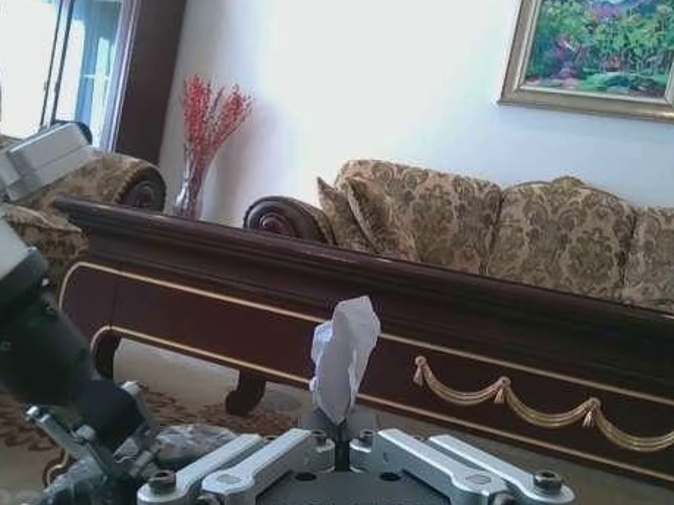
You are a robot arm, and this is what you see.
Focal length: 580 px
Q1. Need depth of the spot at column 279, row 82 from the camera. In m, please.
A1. 3.14m

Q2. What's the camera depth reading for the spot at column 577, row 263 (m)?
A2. 2.40m

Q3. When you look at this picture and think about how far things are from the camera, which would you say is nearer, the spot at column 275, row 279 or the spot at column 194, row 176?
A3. The spot at column 275, row 279

